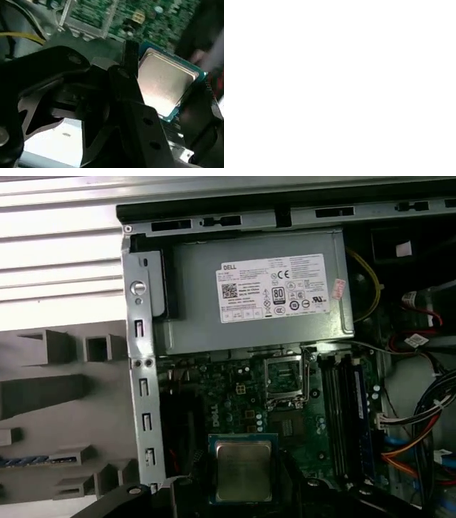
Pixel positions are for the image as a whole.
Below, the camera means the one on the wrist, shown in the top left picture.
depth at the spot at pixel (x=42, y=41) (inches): 13.0
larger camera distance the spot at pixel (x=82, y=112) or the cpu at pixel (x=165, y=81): cpu at pixel (x=165, y=81)
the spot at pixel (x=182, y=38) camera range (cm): 26.9
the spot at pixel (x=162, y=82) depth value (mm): 146
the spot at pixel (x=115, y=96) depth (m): 0.098
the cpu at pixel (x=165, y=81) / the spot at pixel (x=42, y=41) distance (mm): 217
